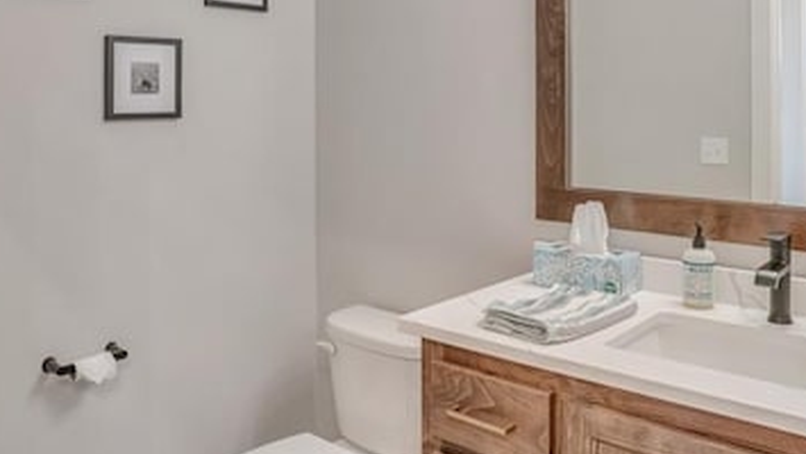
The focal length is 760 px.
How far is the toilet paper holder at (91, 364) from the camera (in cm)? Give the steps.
Edge pixels: (42, 373), (128, 352)
True size ≈ 22.0 cm
Apparent size = √((128 − 42)² + (373 − 352)²) = 89 px
Distance from the camera = focal length × true size / apparent size = 760 × 22.0 / 89 = 187.9 cm
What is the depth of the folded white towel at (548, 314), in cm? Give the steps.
Edge pixels: (486, 329), (635, 298)
True size ≈ 28.6 cm
Apparent size = √((635 − 486)² + (329 − 298)²) = 152 px
Distance from the camera = focal length × true size / apparent size = 760 × 28.6 / 152 = 143.0 cm
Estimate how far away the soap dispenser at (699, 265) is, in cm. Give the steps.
Edge pixels: (699, 222), (699, 309)
True size ≈ 17.8 cm
Apparent size = 309 − 222 = 87 px
Distance from the camera = focal length × true size / apparent size = 760 × 17.8 / 87 = 155.5 cm
